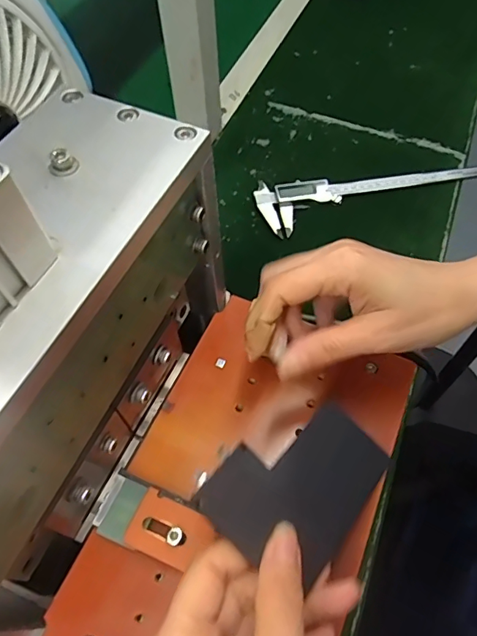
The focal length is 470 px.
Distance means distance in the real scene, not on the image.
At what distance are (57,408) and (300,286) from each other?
12.6 cm

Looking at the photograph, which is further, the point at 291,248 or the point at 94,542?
the point at 291,248

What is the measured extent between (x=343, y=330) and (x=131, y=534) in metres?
0.151

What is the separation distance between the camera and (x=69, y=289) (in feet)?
0.596

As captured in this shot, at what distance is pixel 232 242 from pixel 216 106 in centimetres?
17.4

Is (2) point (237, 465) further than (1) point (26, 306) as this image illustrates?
Yes

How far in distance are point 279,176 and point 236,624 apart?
0.457 m

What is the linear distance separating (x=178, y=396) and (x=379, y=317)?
0.133 metres

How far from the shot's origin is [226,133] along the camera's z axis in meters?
0.582

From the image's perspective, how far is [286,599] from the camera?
177 millimetres

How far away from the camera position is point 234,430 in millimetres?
286

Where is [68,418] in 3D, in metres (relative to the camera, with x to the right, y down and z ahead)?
(-0.069, 0.042, 0.201)

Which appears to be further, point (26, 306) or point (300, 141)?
point (300, 141)

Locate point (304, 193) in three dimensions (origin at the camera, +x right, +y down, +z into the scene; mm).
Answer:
(76, -138, 521)

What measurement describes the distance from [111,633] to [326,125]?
0.570 m

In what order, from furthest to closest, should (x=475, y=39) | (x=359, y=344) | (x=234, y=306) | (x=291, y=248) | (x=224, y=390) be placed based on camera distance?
(x=475, y=39)
(x=291, y=248)
(x=234, y=306)
(x=224, y=390)
(x=359, y=344)

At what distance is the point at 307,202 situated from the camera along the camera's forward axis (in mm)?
517

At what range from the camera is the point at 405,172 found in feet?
1.836

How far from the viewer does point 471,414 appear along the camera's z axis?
3.496 ft

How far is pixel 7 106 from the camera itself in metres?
0.383

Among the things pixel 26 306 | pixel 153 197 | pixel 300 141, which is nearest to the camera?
pixel 26 306

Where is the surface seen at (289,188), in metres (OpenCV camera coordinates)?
(0.060, -0.144, 0.524)

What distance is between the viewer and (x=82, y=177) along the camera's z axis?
208 mm
